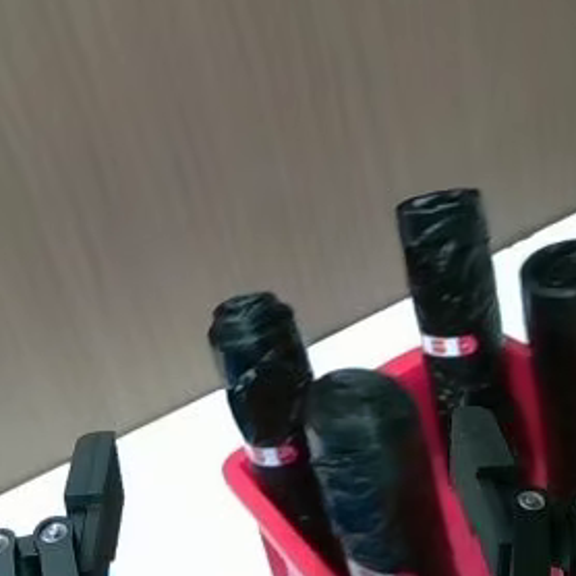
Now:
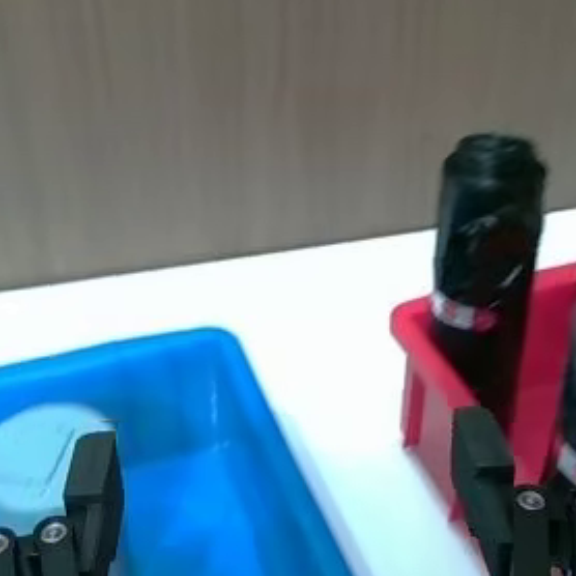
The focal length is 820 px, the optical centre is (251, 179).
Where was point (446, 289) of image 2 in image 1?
[248, 437]
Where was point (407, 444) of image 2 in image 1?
out of view
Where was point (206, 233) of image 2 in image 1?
[77, 427]
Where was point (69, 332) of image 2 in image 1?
out of view
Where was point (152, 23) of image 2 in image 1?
out of view
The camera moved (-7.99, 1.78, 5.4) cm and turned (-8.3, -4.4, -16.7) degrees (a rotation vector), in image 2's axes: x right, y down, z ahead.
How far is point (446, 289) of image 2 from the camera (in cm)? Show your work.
Match in image 1: (248, 437)
Lens distortion: small
With the camera's turn undone = (248, 437) rotated by (8.3, 4.4, 16.7) degrees = (255, 310)
Shift in x = 255 - 446 = -191 px
Pixels from centre = 255 - 251 = 4 px
Depth = (focal length × move right - pixels from centre × move ahead) / shift = (820 × (-7.99) - 4 × 5.4) / (-191) = (-6551.8 - 21.6) / (-191) = -6573.4 / (-191) = 34.4 cm
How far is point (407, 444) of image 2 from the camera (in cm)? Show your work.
Match in image 1: out of view, so can't triangulate
Estimated depth ≈ 40.0 cm
